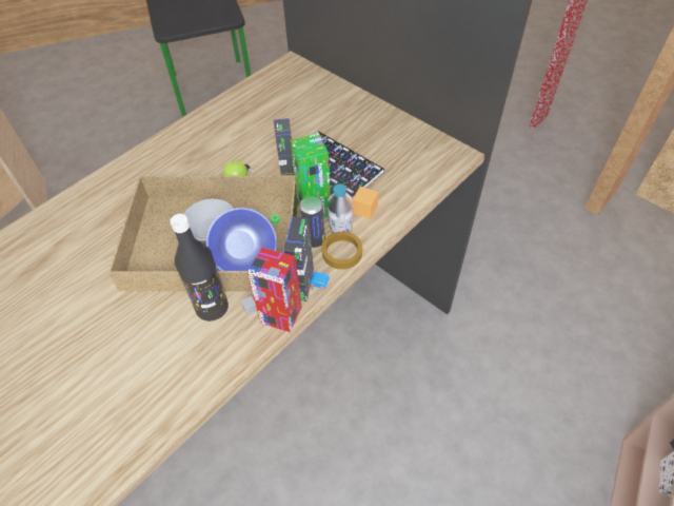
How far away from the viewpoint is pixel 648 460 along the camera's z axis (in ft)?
5.318

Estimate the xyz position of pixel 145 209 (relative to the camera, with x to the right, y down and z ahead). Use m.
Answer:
(-0.496, -0.113, 1.447)

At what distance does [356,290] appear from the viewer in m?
2.294

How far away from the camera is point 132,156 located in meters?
1.574

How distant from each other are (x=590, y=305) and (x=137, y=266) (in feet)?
5.718

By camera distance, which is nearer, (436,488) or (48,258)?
(48,258)

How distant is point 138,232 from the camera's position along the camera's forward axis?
140.1 centimetres

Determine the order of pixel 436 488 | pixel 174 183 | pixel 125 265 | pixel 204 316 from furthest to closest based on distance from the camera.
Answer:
pixel 436 488
pixel 174 183
pixel 125 265
pixel 204 316

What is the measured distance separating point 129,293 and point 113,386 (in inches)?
9.04

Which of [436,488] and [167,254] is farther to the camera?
[436,488]

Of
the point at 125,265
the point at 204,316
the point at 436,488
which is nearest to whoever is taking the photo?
the point at 204,316

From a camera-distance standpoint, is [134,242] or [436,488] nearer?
[134,242]

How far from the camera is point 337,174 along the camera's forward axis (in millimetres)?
1494

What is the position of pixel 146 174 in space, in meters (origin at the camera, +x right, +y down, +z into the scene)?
(-0.521, -0.215, 1.529)

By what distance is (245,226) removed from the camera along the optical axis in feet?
4.395

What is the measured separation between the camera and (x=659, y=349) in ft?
6.893

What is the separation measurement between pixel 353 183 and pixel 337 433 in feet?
3.066

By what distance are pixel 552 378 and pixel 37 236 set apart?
174.2 cm

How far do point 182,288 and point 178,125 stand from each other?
597mm

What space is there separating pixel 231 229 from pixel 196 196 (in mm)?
202

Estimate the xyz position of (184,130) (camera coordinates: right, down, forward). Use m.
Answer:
(-0.447, -0.360, 1.637)

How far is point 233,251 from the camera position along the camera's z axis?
1.330 meters

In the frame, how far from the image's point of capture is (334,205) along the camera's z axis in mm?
1299
